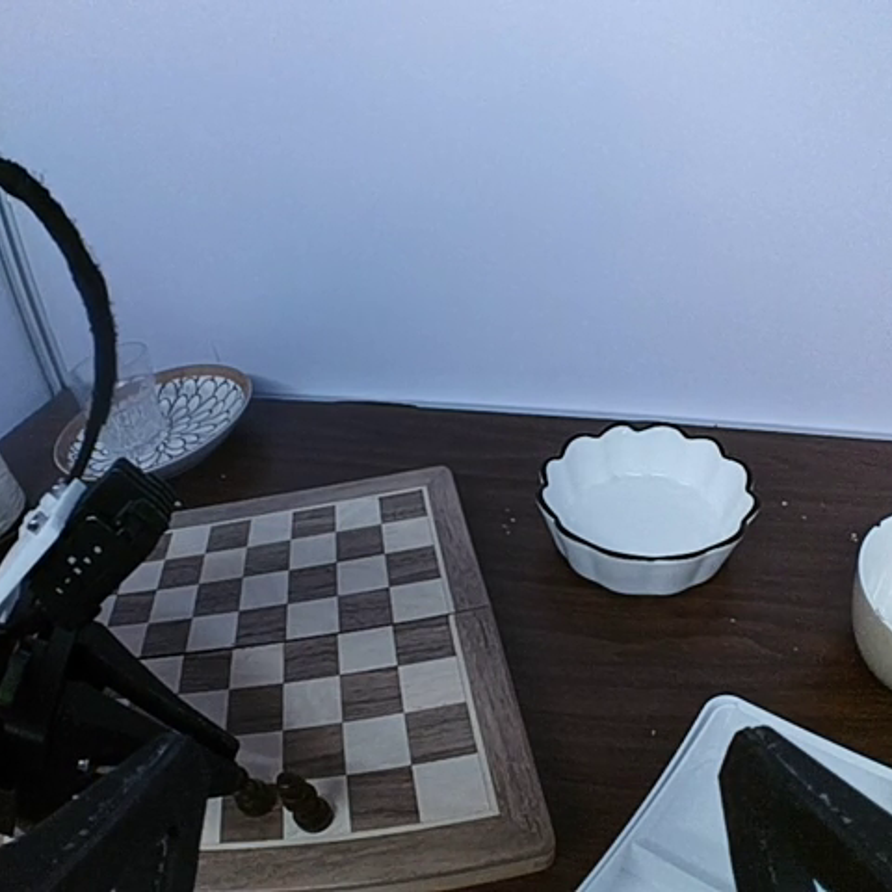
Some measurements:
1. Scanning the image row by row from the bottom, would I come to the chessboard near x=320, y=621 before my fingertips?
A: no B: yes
A
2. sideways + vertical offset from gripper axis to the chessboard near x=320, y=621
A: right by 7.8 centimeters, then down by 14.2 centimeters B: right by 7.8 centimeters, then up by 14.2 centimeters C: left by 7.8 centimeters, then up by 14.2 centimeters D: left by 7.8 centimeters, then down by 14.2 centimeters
D
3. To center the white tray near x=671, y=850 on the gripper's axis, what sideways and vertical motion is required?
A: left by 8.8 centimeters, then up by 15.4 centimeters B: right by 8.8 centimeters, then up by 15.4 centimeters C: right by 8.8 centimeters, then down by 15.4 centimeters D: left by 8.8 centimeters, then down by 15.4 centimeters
C
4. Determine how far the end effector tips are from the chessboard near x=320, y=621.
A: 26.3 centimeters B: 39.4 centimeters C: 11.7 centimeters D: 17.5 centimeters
A
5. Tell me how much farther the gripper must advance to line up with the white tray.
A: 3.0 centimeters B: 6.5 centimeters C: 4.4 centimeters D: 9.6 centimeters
B
